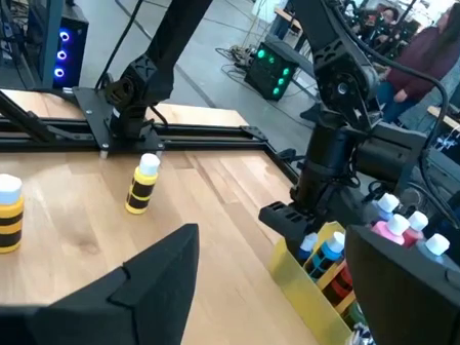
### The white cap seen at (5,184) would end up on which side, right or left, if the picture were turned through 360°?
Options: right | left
left

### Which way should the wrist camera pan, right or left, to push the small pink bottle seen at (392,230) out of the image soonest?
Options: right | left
left

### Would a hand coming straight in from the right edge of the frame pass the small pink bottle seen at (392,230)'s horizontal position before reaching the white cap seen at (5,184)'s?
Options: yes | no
yes

